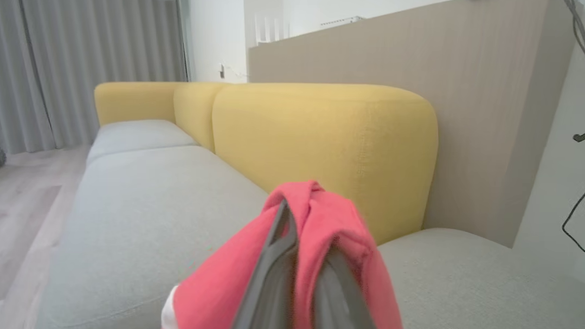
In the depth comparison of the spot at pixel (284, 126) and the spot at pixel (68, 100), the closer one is the spot at pixel (284, 126).
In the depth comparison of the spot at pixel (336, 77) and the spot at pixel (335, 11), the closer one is the spot at pixel (336, 77).
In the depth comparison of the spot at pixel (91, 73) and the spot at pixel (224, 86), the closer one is the spot at pixel (224, 86).
